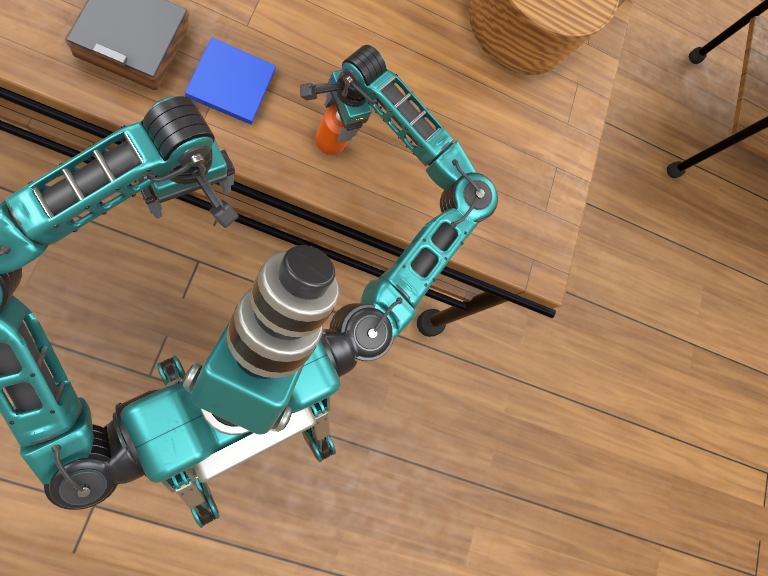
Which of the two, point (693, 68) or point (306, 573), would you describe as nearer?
point (306, 573)

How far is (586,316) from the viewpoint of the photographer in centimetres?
239.5

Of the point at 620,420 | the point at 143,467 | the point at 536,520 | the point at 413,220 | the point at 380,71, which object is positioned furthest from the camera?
the point at 620,420

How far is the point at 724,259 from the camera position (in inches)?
104.27

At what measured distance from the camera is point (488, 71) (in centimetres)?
147.4

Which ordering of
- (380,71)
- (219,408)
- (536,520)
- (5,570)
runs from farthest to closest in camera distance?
(536,520)
(5,570)
(380,71)
(219,408)

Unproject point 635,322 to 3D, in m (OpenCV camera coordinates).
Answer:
(1.066, 0.146, 2.453)

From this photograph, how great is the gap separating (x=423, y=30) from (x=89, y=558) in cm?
180.0

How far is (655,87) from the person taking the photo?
2.743 metres

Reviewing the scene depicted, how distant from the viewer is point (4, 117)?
1.528 m

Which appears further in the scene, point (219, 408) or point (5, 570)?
point (5, 570)

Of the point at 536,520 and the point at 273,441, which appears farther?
the point at 536,520

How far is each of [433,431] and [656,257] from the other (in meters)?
1.286

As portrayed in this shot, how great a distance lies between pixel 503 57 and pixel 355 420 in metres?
1.276

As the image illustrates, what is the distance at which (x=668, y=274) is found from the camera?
2.548 metres

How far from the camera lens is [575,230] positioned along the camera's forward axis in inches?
57.03

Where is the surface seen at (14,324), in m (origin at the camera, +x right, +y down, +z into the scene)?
(-0.436, 0.043, 0.682)

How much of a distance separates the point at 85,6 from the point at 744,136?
231.9cm

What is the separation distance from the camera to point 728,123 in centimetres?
282.2

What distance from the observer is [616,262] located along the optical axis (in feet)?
8.161

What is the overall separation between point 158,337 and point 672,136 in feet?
7.902

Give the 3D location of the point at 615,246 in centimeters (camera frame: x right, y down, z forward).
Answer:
(100.1, -17.9, 250.2)

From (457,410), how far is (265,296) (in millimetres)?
1685
